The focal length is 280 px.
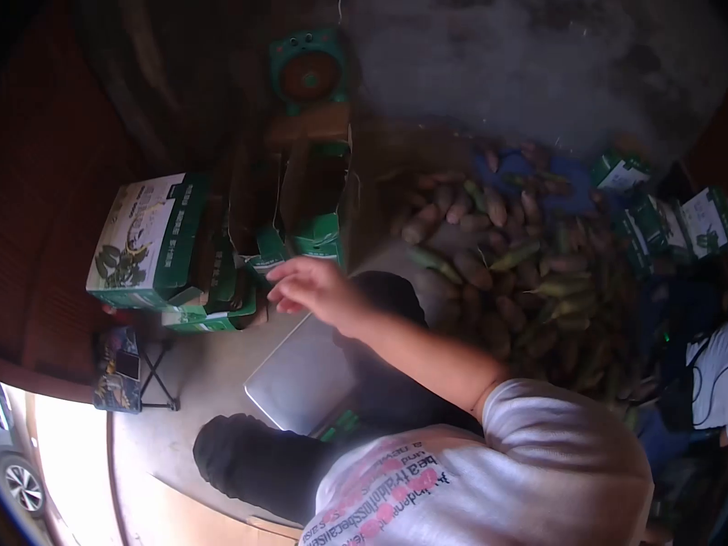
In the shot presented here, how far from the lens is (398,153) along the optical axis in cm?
115.8

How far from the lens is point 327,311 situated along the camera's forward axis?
0.991ft

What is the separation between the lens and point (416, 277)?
86.0cm

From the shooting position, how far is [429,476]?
0.199 meters

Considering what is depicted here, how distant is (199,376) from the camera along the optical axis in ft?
2.604

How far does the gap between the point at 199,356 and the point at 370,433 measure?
0.622 meters

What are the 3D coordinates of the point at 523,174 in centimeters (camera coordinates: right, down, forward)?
(75.2, -47.3, 111.9)

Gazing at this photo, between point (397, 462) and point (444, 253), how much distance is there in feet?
2.529

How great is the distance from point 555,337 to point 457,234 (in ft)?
1.617

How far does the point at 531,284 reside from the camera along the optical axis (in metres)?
0.817

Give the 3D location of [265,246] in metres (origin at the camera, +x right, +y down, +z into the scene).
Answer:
(-0.252, -0.066, 0.686)

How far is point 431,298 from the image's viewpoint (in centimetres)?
82.1

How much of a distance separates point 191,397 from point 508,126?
73.98 inches

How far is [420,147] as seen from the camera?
1176 mm

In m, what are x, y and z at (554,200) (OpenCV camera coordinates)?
(0.890, -0.343, 1.067)

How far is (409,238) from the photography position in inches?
37.09
